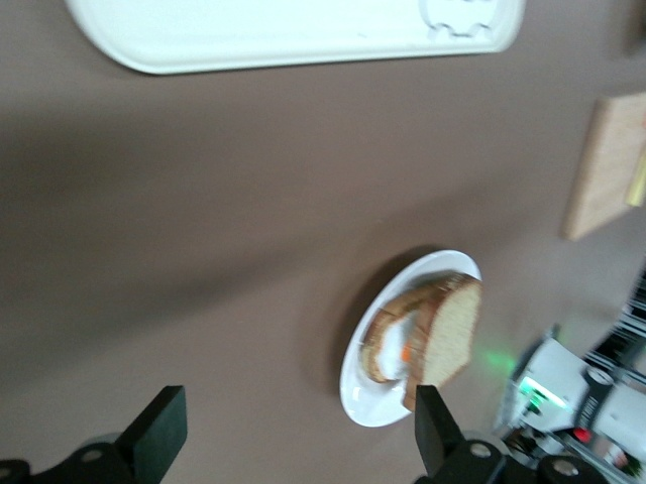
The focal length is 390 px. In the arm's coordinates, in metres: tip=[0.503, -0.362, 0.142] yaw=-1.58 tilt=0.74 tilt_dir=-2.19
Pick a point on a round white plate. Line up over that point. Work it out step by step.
Round white plate: at (370, 402)
Where the gripper would land: (184, 261)
Error right in the picture ≈ 0.160 m
Error up in the picture ≈ -0.233 m
Picture right, in the arm's axes = (cos(yaw), sin(yaw)) = (cos(-1.58), sin(-1.58)) = (-0.009, -1.000)
Picture up, in the arm's axes = (-sin(yaw), cos(yaw)) = (1.000, -0.009)
Move = error right × picture right + error up × picture up = 0.160 × (-0.009, -1.000) + (-0.233) × (1.000, -0.009) = (-0.234, -0.158) m
New position = tip + move = (0.503, -0.362) + (-0.234, -0.158) = (0.269, -0.520) m
Distance to move = √((-0.234)² + (-0.158)²) = 0.282 m
Lined up before the move (within 0.02 m)? 0.282 ≥ 0.02, so no
